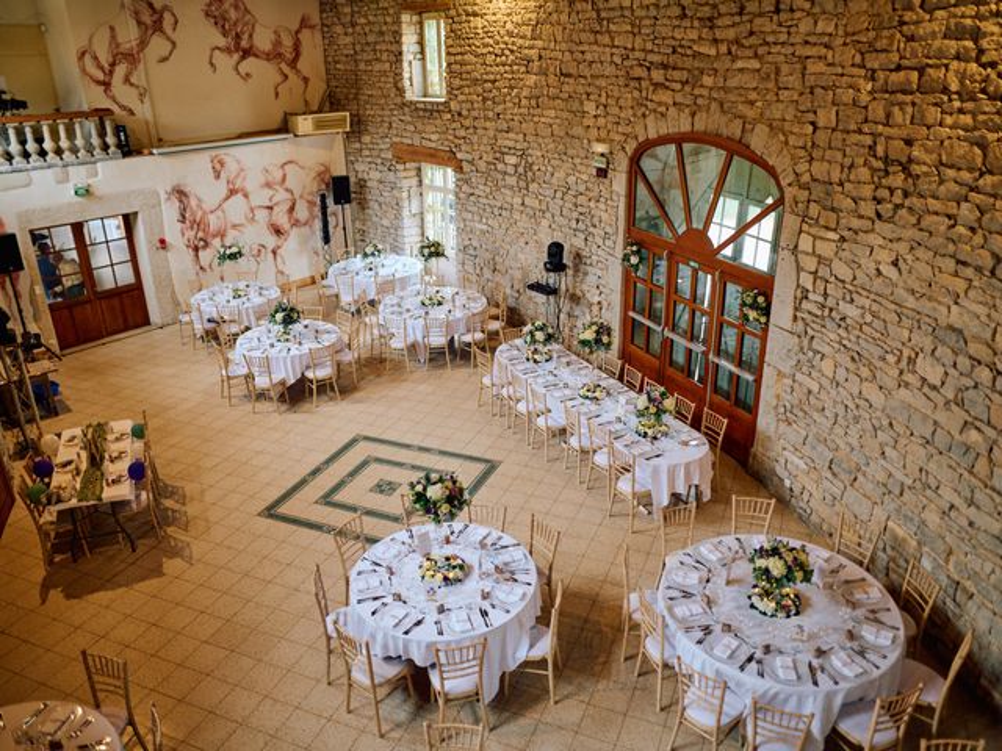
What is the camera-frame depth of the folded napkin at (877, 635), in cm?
564.5
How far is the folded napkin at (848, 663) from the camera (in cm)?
539.8
